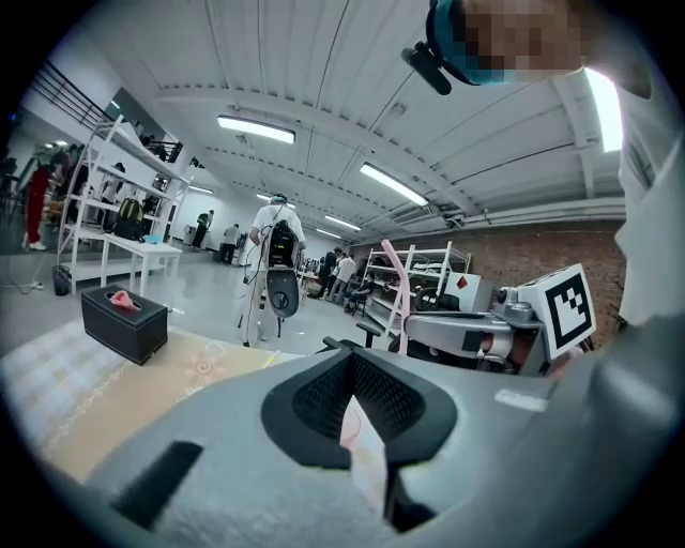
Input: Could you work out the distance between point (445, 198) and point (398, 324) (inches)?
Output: 115.1 in
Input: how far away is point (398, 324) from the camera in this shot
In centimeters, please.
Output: 363.9 cm
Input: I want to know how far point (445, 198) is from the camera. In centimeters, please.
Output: 266.9 cm
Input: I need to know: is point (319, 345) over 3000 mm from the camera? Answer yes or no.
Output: no
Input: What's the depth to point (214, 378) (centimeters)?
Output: 25.7 cm
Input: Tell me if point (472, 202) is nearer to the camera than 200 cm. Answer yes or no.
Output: no
